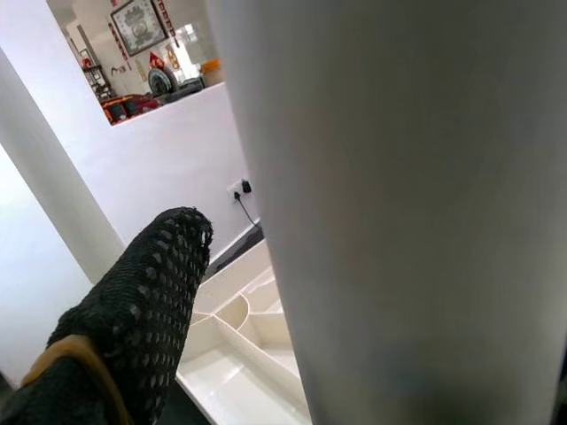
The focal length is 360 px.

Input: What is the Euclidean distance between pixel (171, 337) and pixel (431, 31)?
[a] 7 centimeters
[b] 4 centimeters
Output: [a] 7 centimeters
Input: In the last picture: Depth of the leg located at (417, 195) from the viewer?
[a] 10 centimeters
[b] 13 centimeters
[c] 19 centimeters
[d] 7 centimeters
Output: [d] 7 centimeters
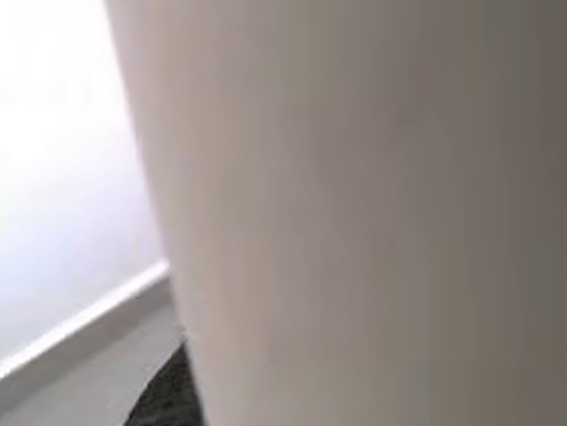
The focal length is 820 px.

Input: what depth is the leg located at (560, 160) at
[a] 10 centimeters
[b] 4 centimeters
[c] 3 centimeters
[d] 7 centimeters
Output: [b] 4 centimeters
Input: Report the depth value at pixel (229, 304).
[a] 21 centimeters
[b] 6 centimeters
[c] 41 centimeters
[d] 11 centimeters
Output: [b] 6 centimeters
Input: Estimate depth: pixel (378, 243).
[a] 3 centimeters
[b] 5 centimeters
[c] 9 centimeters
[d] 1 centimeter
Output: [b] 5 centimeters
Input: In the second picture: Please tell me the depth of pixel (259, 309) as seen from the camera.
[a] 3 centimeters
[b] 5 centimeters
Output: [b] 5 centimeters
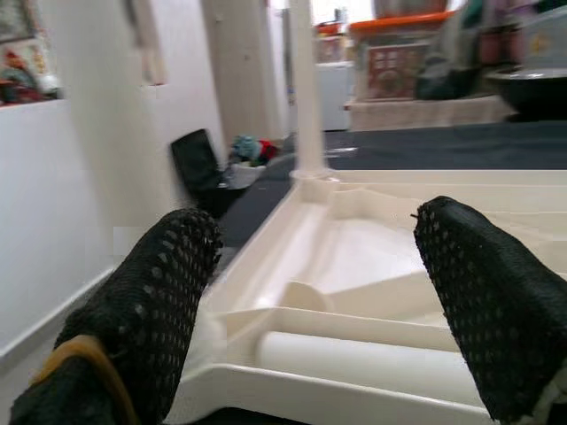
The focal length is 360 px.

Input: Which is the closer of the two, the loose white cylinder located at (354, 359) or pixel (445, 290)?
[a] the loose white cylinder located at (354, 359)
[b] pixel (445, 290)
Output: [b] pixel (445, 290)
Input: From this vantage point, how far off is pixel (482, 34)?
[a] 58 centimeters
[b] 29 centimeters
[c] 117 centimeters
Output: [c] 117 centimeters
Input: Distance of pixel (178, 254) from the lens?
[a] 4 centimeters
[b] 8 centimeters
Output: [b] 8 centimeters
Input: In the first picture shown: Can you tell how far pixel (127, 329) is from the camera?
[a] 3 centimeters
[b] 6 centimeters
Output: [b] 6 centimeters
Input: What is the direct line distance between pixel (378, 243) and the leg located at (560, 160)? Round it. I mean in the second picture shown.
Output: 1 centimeter
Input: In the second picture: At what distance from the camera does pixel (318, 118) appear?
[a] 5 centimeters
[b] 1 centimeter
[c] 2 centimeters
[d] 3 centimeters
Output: [a] 5 centimeters
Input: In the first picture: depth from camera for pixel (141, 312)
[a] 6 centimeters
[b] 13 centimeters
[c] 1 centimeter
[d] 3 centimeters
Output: [a] 6 centimeters
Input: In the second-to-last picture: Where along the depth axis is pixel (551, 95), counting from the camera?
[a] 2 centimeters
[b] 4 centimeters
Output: [b] 4 centimeters
